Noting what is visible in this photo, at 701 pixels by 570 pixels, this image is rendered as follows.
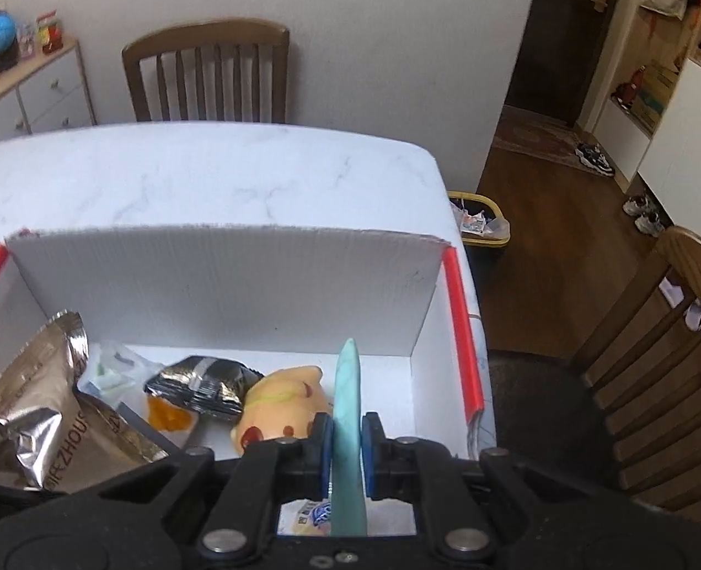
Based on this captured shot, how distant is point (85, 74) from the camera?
98.2 centimetres

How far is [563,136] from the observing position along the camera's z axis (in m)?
2.364

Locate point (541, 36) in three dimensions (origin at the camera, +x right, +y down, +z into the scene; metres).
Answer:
(1.199, -1.611, 2.060)

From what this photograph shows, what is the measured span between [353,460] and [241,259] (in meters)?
0.129

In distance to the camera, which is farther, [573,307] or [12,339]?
[573,307]

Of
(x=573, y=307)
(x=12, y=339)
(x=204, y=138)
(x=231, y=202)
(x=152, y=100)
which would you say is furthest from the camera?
(x=573, y=307)

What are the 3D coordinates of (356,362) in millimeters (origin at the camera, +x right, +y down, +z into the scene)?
(2, 32, 171)

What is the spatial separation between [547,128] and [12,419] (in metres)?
2.920

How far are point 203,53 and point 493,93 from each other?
0.805 m

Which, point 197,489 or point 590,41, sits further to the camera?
point 590,41

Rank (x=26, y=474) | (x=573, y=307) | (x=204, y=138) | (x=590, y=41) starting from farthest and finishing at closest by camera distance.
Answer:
(x=590, y=41), (x=573, y=307), (x=204, y=138), (x=26, y=474)

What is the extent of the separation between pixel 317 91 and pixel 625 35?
2.224m

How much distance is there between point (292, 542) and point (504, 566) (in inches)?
1.23

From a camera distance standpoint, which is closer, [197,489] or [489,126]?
[197,489]

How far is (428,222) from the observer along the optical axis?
393 millimetres

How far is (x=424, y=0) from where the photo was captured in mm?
852

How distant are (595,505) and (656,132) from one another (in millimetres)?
2444

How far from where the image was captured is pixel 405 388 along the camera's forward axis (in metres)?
0.269

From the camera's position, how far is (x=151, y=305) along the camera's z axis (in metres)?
0.240

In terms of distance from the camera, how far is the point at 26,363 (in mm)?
133

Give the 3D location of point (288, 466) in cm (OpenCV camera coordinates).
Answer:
(-1.5, 4.4, 9.3)

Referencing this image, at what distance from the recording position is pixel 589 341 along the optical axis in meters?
0.651

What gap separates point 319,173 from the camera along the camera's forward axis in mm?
435
